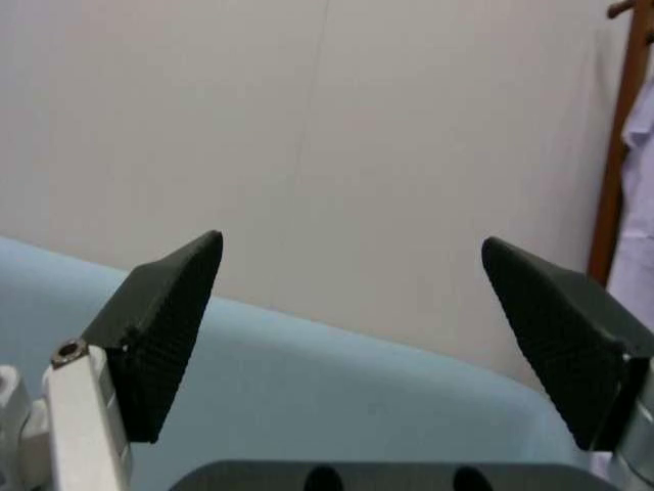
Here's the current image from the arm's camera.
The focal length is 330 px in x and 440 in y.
Give the depth of point (468,58) relative to the camera. Tell me briefly. -> Estimated at 28.3 inches.
